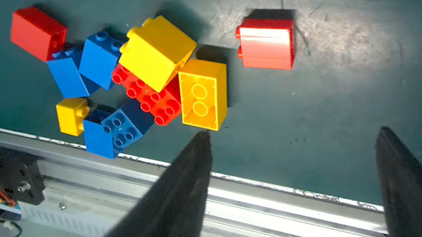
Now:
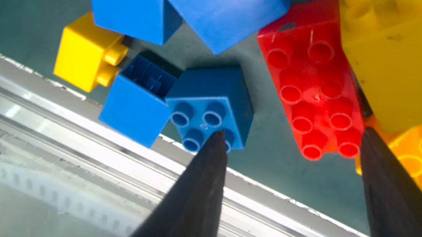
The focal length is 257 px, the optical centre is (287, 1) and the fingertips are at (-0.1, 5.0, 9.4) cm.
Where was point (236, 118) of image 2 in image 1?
[131, 119]
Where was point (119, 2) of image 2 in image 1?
[67, 83]
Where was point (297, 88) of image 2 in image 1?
[133, 89]
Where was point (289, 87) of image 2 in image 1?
[129, 90]
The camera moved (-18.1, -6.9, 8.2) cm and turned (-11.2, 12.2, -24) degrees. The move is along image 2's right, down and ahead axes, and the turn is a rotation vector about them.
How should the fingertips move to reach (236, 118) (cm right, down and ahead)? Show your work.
In image 1: (131, 119)
Lens distortion: small
Without the rotation = (131, 119) rotated by (11.2, -12.2, 24) degrees = (24, -14)
Parallax in x = 24 - 236 = -212 px
Pixels from centre = 24 - 287 = -263 px
Depth = (focal length * move right - pixels from centre * move ahead) / parallax = (257 * (-18.1) - (-263) * 8.2) / (-212) = (-4651.7 - (-2156.6)) / (-212) = -2495.1 / (-212) = 11.8 cm
Right of the camera ≈ -2.3 cm
Down from the camera ≈ 5.0 cm
Offset = (right, down, depth) - fingertips = (-2.3, 5.0, 11.8) - (-0.1, 5.0, 9.4) = (-2.2, 0.0, 2.4) cm
Between the fingers? no
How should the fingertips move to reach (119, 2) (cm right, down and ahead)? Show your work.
In image 1: (67, 83)
Lens distortion: small
Without the rotation = (67, 83) rotated by (11.2, -12.2, 24) degrees = (-56, -86)
Parallax in x = -56 - 119 = -175 px
Pixels from centre = -56 - 287 = -343 px
Depth = (focal length * move right - pixels from centre * move ahead) / parallax = (257 * (-18.1) - (-343) * 8.2) / (-175) = (-4651.7 - (-2812.6)) / (-175) = -1839.1 / (-175) = 10.5 cm
Right of the camera = (x - centre x) * depth / focal length = (119 - 287) * 10.5 / 257 = -6.9 cm
Down from the camera = (y - centre y) * depth / focal length = (2 - 1) * 10.5 / 257 = 0.0 cm
Offset = (right, down, depth) - fingertips = (-6.9, 0.0, 10.5) - (-0.1, 5.0, 9.4) = (-6.8, -5.0, 1.1) cm
Between the fingers? no
